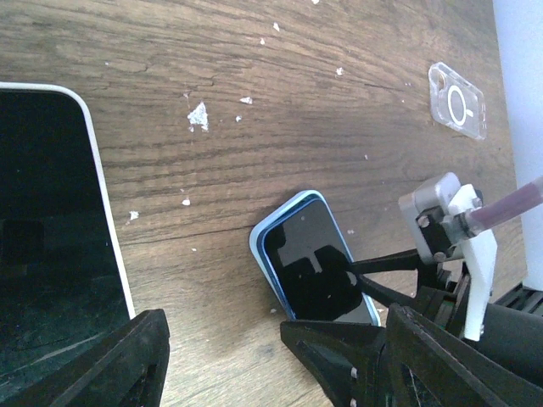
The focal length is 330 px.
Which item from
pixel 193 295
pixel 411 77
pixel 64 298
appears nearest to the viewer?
pixel 64 298

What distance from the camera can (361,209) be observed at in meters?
0.317

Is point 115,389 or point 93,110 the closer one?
point 115,389

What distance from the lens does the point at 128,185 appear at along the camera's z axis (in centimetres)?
18.9

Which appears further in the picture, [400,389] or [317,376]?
[317,376]

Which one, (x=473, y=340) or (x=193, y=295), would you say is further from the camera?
(x=193, y=295)

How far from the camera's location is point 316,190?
0.927ft

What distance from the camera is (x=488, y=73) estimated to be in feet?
1.814

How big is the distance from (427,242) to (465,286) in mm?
55

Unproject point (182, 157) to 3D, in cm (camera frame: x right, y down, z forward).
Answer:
(-5.9, -3.1, 21.1)

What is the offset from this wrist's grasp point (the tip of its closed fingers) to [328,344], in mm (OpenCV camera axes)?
(28, 39, 82)

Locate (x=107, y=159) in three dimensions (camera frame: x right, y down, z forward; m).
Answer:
(-0.093, -0.026, 0.184)

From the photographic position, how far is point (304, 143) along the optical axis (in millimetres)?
278

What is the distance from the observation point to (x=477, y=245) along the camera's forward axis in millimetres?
162

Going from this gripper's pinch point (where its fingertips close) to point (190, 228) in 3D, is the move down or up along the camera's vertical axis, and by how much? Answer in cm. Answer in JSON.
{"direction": "up", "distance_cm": 2.1}

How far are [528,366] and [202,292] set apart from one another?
17.6 cm

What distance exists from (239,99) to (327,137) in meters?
0.092

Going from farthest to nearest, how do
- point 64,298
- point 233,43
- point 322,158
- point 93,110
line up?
1. point 322,158
2. point 233,43
3. point 93,110
4. point 64,298

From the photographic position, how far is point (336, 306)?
0.267 metres

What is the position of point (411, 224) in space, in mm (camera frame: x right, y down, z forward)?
(70, 9, 170)

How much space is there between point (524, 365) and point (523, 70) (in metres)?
0.656

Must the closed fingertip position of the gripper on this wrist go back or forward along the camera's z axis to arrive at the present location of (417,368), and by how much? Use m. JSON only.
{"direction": "back", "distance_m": 0.020}

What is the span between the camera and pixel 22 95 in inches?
6.01

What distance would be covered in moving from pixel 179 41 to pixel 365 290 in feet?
0.768

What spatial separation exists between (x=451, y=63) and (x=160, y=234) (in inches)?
18.68

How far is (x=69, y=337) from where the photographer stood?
15.6cm

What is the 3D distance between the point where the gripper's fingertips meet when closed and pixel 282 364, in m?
0.173
